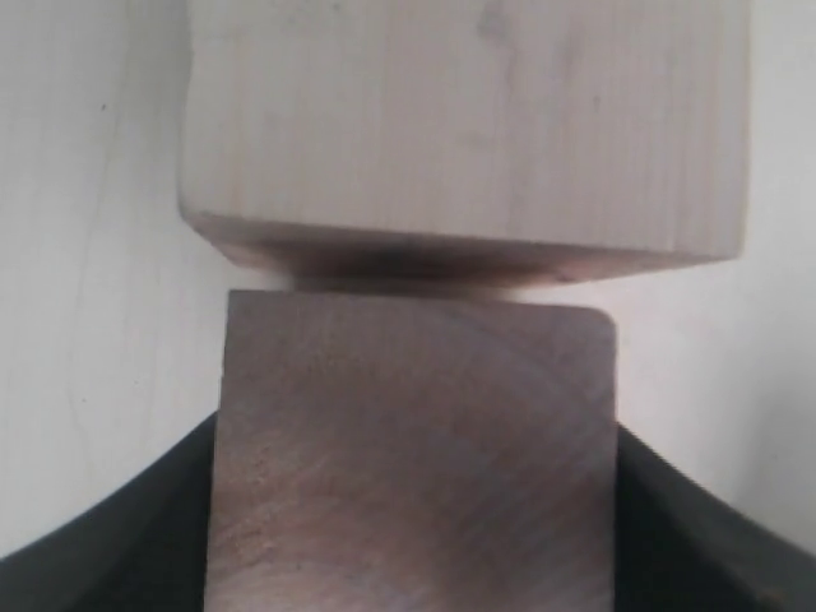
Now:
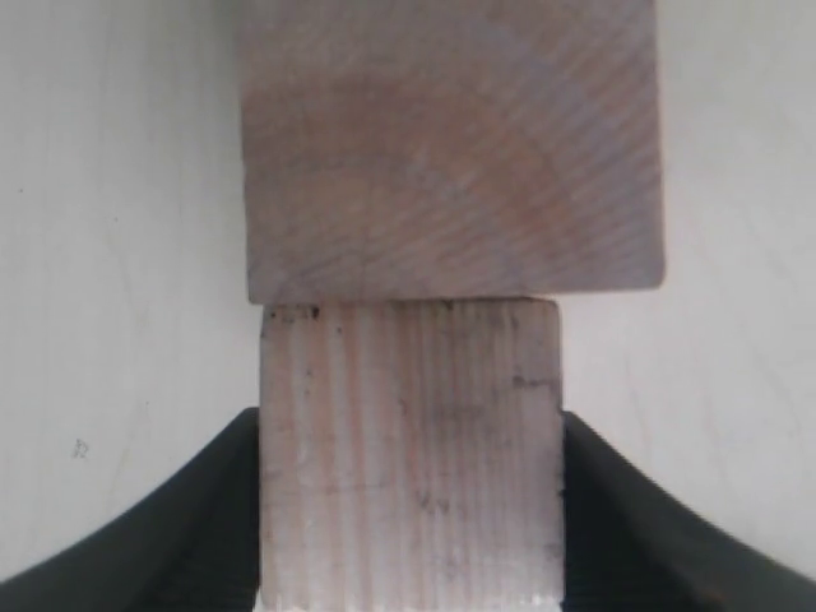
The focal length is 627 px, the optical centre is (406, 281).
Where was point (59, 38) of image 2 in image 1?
[47, 205]
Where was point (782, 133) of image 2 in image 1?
[712, 330]
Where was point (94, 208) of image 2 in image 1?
[68, 373]
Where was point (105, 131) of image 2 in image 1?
[86, 298]
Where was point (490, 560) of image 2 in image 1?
out of view
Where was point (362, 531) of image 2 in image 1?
out of view
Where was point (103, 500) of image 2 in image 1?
out of view
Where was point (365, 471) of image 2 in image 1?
out of view
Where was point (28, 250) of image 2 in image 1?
out of view
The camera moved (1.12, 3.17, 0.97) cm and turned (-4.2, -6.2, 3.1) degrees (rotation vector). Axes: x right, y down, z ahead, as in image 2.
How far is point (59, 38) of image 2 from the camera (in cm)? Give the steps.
Match in image 1: (47, 205)
Lens distortion: small
With the camera's turn undone = (47, 205) rotated by (4.2, 6.2, -3.1) degrees = (125, 180)
Disparity in y = 180 − 38 = 142 px
Pixels from centre = 180 − 281 = -101 px
Depth = (focal length × move down − pixels from centre × move ahead) ÷ disparity = (627 × 3.17 − (-101) × 0.97) ÷ 142 = (1987.59 − (-97.97)) ÷ 142 = 2085.56 ÷ 142 = 14.7 cm
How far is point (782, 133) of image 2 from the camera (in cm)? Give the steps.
Match in image 1: (712, 330)
Lens distortion: small
With the camera's turn undone = (712, 330) rotated by (4.2, 6.2, -3.1) degrees = (801, 266)
Disparity in y = 266 − 133 = 133 px
Pixels from centre = 266 − 281 = -15 px
Depth = (focal length × move down − pixels from centre × move ahead) ÷ disparity = (627 × 3.17 − (-15) × 0.97) ÷ 133 = (1987.59 − (-14.55)) ÷ 133 = 2002.14 ÷ 133 = 15.1 cm
